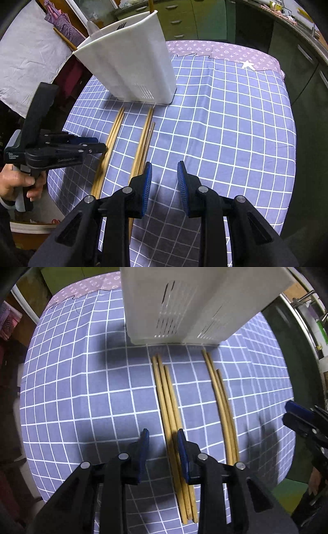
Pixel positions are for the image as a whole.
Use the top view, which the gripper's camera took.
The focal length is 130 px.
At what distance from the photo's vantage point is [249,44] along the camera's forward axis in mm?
703

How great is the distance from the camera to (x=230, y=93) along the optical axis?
7.97 inches

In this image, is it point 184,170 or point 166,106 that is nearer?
point 184,170

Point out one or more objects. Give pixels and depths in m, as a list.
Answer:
- checked tablecloth [225, 133]: 0.181 m
- white slotted holder [133, 67]: 0.153 m

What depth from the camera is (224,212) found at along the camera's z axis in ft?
0.21

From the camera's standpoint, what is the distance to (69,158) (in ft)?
0.42

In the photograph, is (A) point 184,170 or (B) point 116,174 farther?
(B) point 116,174

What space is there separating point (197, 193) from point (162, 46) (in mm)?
172

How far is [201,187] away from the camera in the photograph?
8.2cm

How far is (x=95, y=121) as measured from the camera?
0.891 feet

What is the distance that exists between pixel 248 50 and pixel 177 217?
43.1 centimetres

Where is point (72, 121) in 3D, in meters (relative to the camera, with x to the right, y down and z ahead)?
(-0.272, -0.041, 0.309)

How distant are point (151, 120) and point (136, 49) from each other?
13.0cm

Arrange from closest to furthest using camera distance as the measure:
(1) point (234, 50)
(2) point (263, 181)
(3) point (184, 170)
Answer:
1. (3) point (184, 170)
2. (2) point (263, 181)
3. (1) point (234, 50)

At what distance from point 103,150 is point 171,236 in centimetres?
18.6

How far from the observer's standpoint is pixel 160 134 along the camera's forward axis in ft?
0.69

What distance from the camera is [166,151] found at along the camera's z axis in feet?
0.65

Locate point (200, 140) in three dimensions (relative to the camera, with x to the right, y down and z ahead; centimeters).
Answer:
(5.9, 0.7, 18.9)
